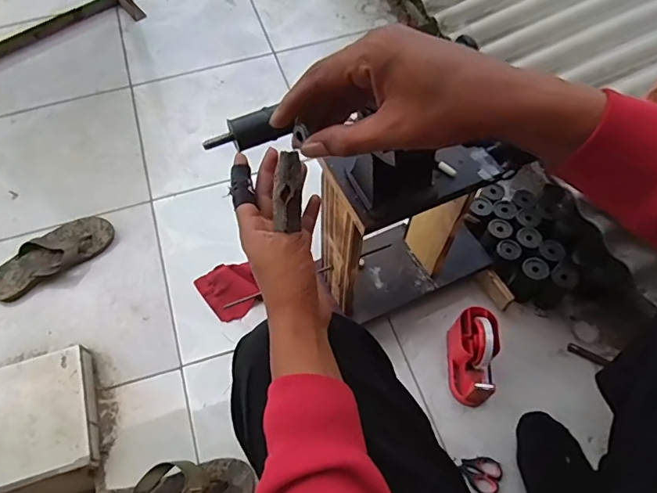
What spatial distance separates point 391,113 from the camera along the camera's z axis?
324mm

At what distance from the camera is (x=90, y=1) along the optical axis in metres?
1.41

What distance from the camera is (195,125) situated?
1171mm

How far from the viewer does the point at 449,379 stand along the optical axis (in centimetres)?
87.8

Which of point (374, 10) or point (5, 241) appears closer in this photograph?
point (5, 241)

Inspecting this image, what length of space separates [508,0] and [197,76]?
0.78 meters

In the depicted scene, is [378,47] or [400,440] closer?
[378,47]

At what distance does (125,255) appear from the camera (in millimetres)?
995

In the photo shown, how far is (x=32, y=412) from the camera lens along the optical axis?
78.3 cm

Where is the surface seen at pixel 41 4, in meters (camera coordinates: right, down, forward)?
(-0.940, -0.794, 1.500)

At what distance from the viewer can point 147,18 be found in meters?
1.42

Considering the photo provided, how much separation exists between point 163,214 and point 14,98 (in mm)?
637

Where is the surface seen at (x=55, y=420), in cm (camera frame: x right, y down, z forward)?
(-46.3, 29.5, 77.7)

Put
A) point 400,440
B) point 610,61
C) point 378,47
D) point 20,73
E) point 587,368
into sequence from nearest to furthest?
point 378,47 → point 400,440 → point 587,368 → point 610,61 → point 20,73

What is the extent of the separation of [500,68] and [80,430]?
2.626 ft

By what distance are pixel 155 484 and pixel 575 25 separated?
3.884 feet

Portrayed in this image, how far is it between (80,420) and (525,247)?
33.00 inches

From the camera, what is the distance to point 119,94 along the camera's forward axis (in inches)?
49.19

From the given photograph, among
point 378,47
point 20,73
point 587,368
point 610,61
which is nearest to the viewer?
point 378,47

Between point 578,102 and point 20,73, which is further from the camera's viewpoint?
point 20,73

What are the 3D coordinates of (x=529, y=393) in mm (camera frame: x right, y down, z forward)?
(345, 254, 862)

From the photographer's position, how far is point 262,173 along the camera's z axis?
19.74 inches

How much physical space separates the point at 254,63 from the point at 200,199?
1.547ft
